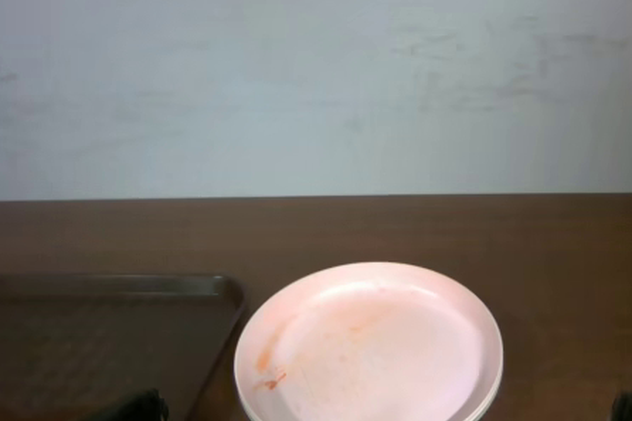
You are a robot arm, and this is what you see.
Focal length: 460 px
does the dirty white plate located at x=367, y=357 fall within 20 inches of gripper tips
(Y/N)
Y
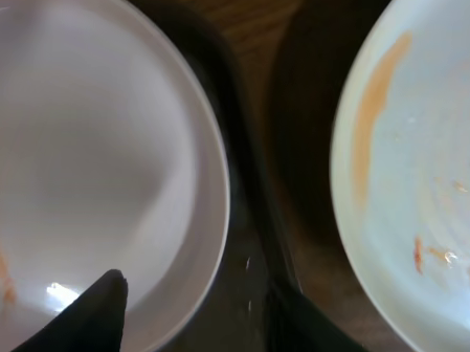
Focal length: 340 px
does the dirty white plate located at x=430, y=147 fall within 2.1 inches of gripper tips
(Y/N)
N
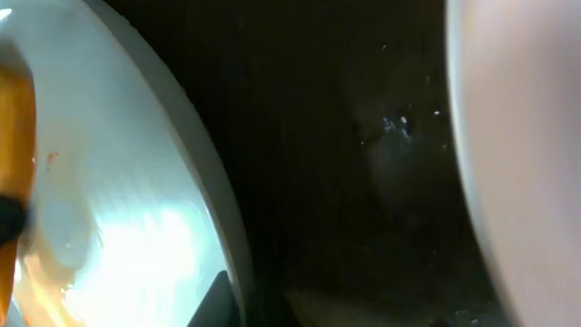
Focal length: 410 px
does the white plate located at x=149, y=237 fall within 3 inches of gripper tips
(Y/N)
Y
